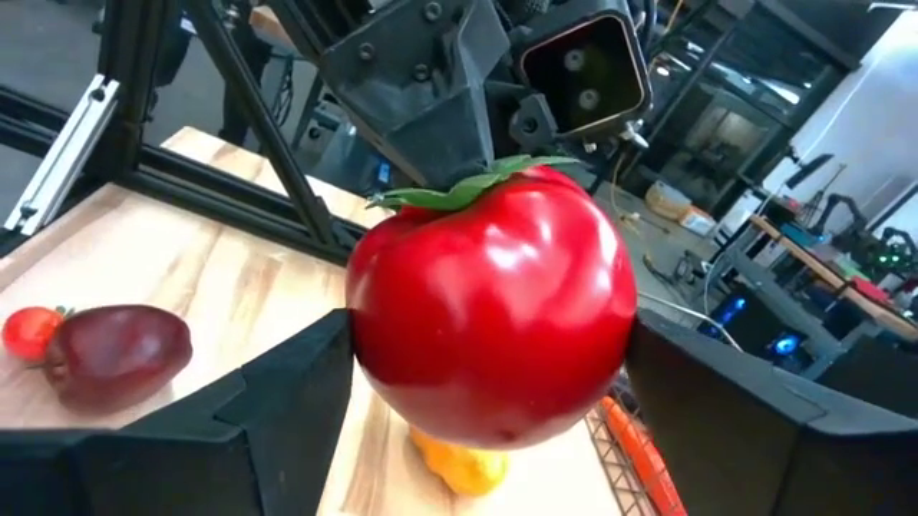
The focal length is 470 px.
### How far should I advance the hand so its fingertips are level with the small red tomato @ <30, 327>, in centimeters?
15.9

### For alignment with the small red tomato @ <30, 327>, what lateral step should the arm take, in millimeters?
left by 279

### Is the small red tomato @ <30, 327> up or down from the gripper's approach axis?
down

